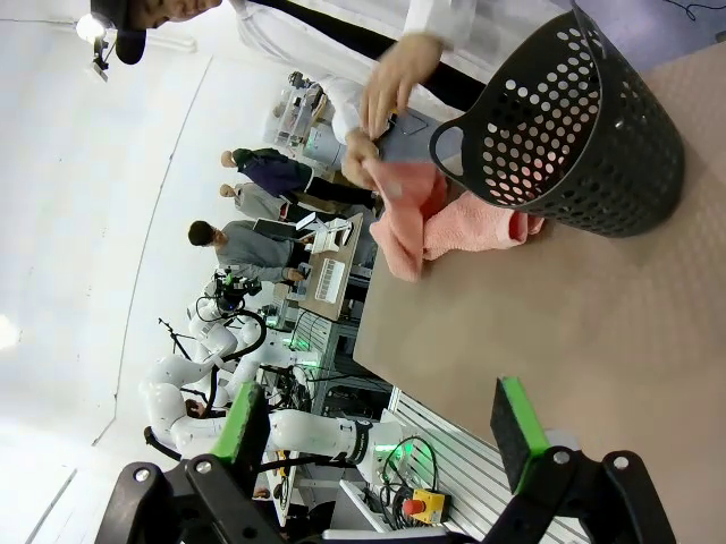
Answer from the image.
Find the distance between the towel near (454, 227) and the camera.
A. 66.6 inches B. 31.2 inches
B. 31.2 inches
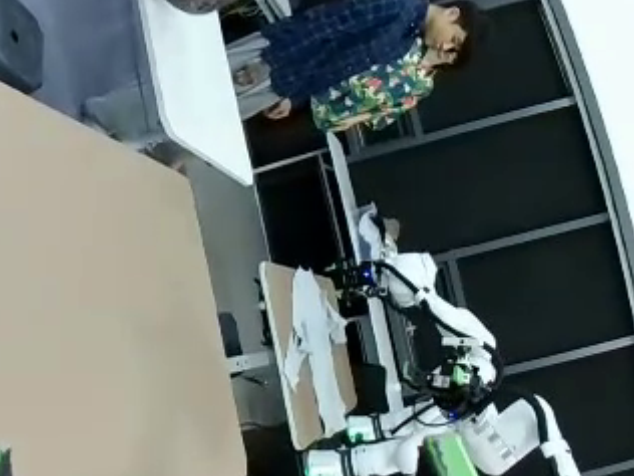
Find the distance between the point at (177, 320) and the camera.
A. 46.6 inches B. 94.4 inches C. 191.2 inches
A. 46.6 inches
